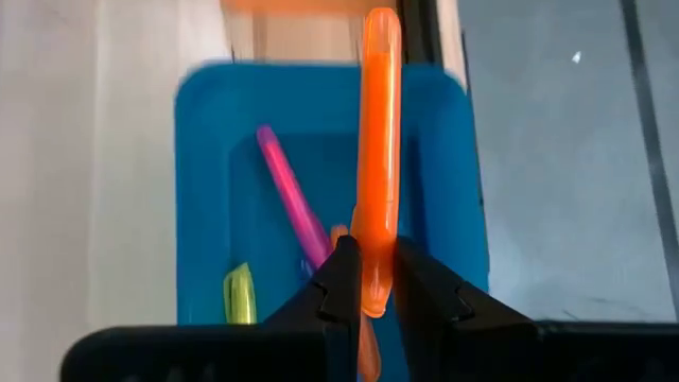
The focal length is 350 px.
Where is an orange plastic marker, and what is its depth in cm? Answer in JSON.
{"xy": [378, 138], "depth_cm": 9.6}
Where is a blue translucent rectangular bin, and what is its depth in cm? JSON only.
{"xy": [212, 191], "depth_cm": 17.8}
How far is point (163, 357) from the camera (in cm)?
3.6
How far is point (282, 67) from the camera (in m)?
0.144
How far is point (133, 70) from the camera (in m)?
0.197
